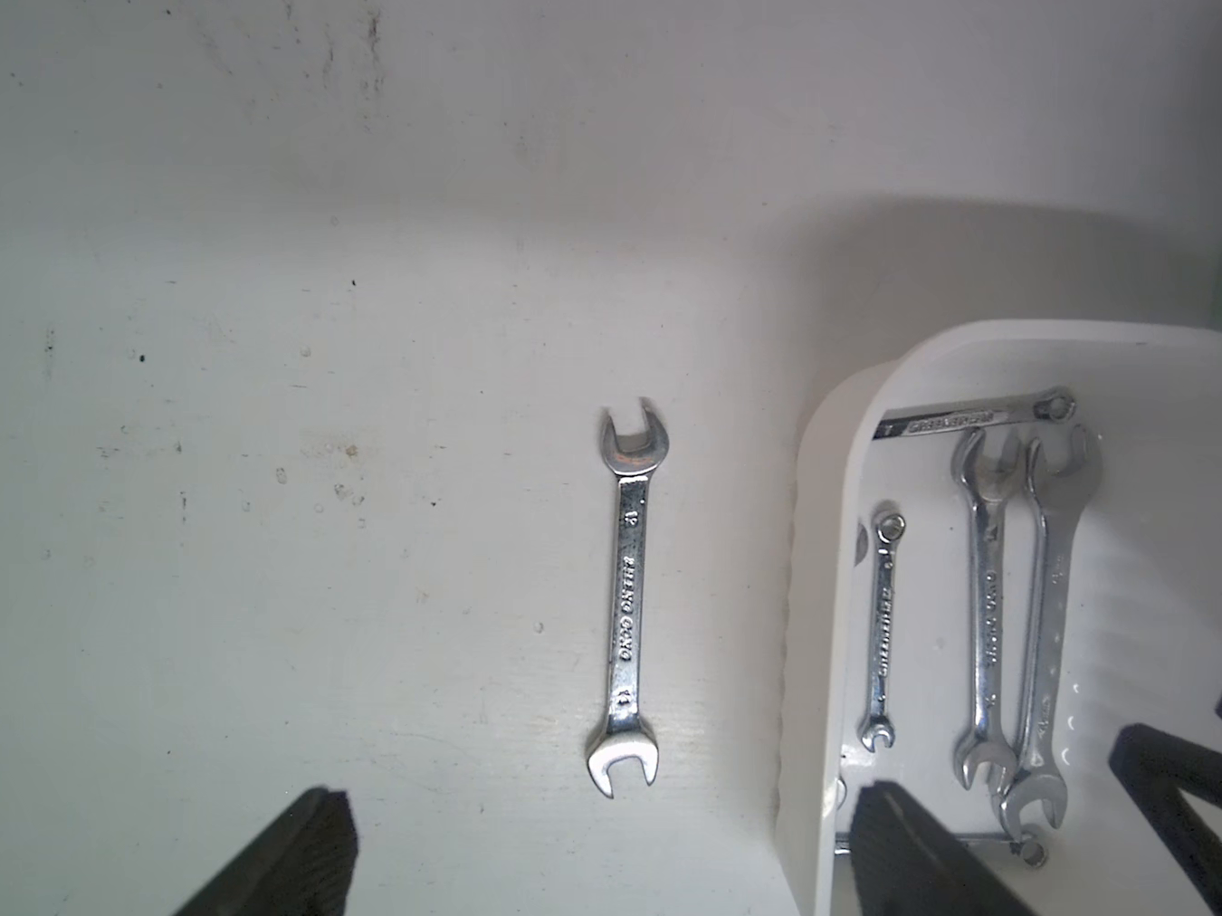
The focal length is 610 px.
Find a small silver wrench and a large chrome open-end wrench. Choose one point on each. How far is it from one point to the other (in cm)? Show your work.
Small silver wrench: pixel (988, 481), depth ~ 26.0 cm
Large chrome open-end wrench: pixel (1061, 492), depth ~ 26.3 cm
Offset in the image plane ~ 3.4 cm
Depth offset = 26.3 - 26.0 = 0.3 cm
Distance = sqrt(offset in the image plane**2 + depth offset**2) = sqrt(3.4**2 + 0.3**2) = 3.4 cm
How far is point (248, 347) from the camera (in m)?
0.226
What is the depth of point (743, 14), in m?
0.230
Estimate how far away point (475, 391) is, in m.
0.236
